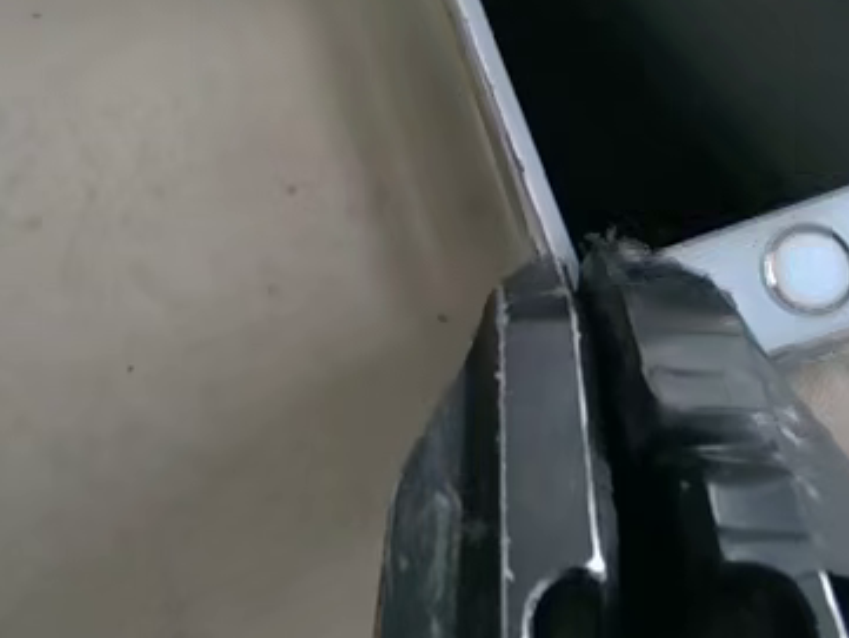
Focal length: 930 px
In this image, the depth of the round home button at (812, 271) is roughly 10 centimeters.
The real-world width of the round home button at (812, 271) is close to 1 centimeter.
